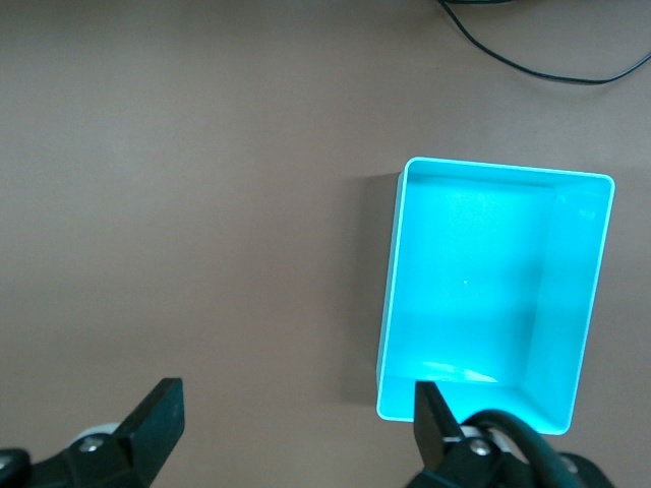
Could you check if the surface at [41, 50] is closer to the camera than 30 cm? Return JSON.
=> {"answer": false}
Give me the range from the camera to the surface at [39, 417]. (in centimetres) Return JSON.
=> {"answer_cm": 59}
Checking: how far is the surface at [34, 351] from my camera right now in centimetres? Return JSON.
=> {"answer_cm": 58}
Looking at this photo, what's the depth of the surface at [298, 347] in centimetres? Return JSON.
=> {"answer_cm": 57}
